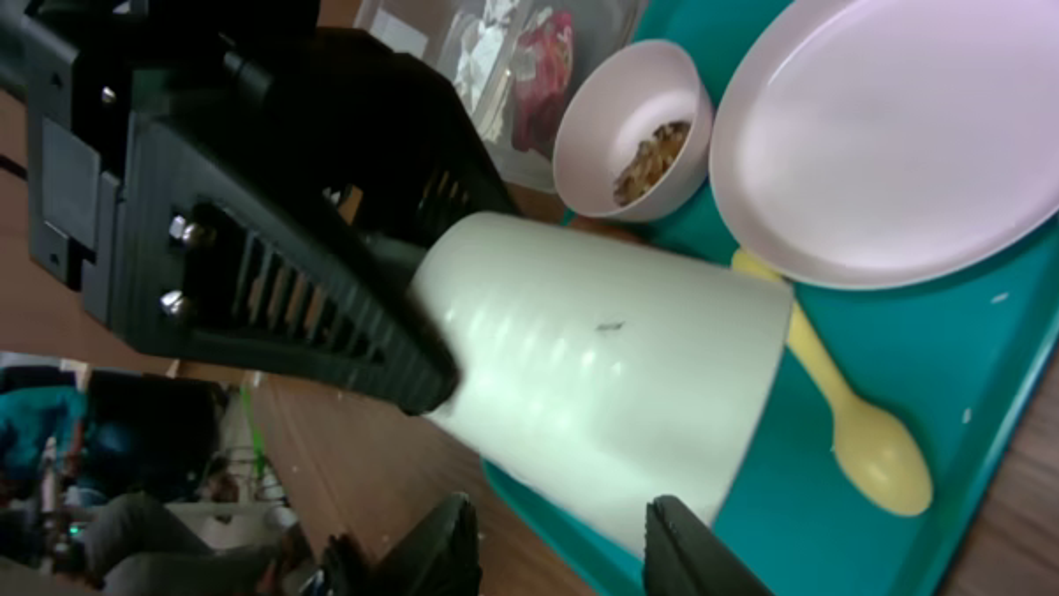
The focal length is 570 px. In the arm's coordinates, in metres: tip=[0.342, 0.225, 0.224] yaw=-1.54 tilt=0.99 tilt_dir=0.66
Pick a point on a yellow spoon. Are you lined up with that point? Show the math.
Yellow spoon: at (878, 457)
Where the gripper would land if it went straight down: (892, 508)
Error right in the picture: about -0.002 m
Error up in the picture: about 0.022 m
Picture right, in the arm's axes = (cos(yaw), sin(yaw)) = (cos(-1.54), sin(-1.54)) = (0.031, -1.000)
Picture up, in the arm's axes = (-sin(yaw), cos(yaw)) = (1.000, 0.031)
Move = error right * picture right + error up * picture up = -0.002 * (0.031, -1.000) + 0.022 * (1.000, 0.031) = (0.022, 0.003) m
Goal = tip + move = (0.342, 0.225) + (0.022, 0.003) = (0.364, 0.228) m
Length of the move = sqrt(0.022^2 + 0.003^2) = 0.022 m
Lined up (within 0.02 m)? 0.022 >= 0.02, so no
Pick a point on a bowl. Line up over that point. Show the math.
Bowl: at (640, 94)
Where the gripper would land if it went straight down: (892, 508)
Error right in the picture: about -0.114 m
Error up in the picture: about 0.272 m
Picture right, in the arm's axes = (cos(yaw), sin(yaw)) = (cos(-1.54), sin(-1.54)) = (0.031, -1.000)
Picture up, in the arm's axes = (-sin(yaw), cos(yaw)) = (1.000, 0.031)
Move = error right * picture right + error up * picture up = -0.114 * (0.031, -1.000) + 0.272 * (1.000, 0.031) = (0.268, 0.122) m
Goal = tip + move = (0.342, 0.225) + (0.268, 0.122) = (0.610, 0.347) m
Length of the move = sqrt(0.268^2 + 0.122^2) = 0.294 m
Lined up before the move (within 0.02 m)? 0.294 >= 0.02, so no
